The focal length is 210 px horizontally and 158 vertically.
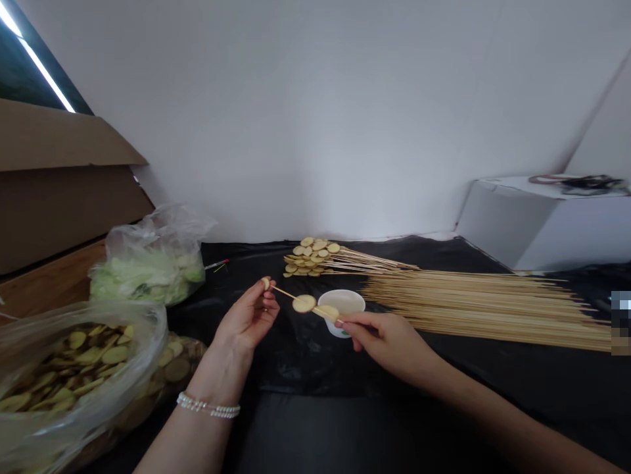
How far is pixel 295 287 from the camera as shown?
0.469m

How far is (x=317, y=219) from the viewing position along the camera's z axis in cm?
68.1

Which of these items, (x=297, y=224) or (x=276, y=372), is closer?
(x=276, y=372)

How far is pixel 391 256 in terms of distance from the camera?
1.936ft

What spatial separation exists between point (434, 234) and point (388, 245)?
0.525ft

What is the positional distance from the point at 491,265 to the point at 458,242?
0.448 ft

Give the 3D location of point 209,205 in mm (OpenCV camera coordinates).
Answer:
(-358, -140, 668)

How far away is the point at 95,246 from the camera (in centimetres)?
40.7

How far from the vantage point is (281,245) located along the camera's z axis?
702 mm

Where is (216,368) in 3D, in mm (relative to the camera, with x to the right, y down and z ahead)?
(-113, 197, 221)

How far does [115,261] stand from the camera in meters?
0.343

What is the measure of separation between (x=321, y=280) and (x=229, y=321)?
270mm

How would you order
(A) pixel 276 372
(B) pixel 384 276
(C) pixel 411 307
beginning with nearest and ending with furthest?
(A) pixel 276 372 → (C) pixel 411 307 → (B) pixel 384 276

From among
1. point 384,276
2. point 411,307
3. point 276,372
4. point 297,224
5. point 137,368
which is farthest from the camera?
point 297,224

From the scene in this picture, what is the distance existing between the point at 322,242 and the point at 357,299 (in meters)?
0.258

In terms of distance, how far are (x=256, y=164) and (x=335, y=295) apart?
0.555m

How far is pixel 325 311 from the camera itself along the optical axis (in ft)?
0.959

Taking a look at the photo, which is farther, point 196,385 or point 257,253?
point 257,253

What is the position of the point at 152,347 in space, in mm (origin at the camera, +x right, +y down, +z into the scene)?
(-200, 180, 233)

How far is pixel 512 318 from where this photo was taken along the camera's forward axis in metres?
0.347

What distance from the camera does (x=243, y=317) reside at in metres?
0.269

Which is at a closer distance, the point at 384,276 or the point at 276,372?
the point at 276,372

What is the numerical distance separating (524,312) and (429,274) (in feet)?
0.521
